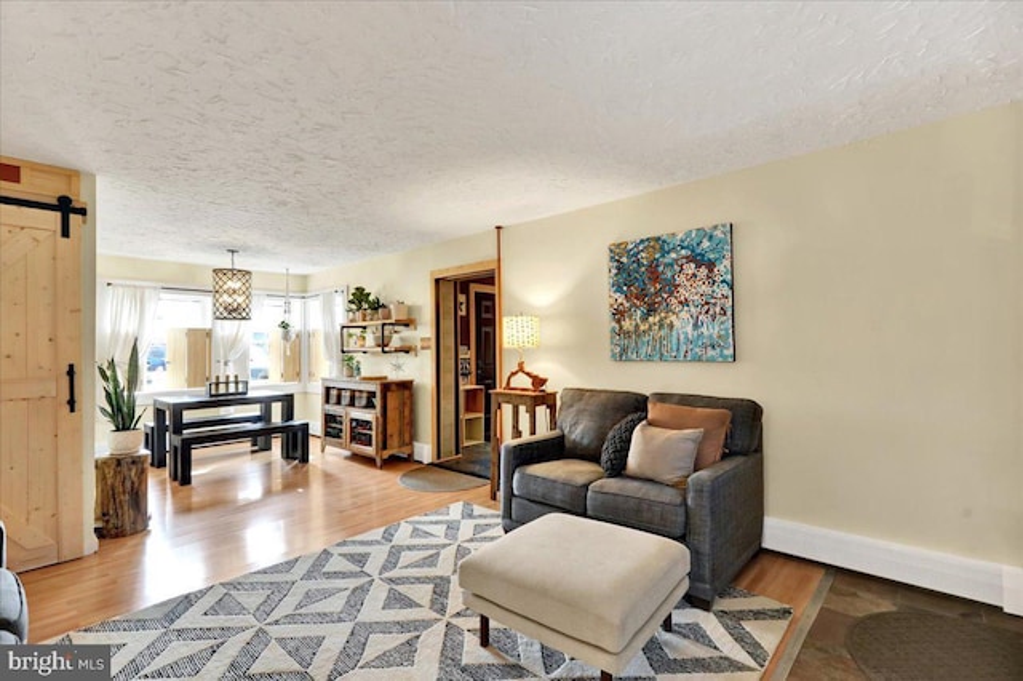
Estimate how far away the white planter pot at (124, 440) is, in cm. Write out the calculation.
Endpoints: (108, 441), (143, 441)
Real size ≈ 24.7 cm
Size in pixels = 143 − 108 = 35 px
Focal length ≈ 490 px
Depth = focal length × real size ÷ size in pixels = 490 × 24.7 ÷ 35 = 345.8 cm
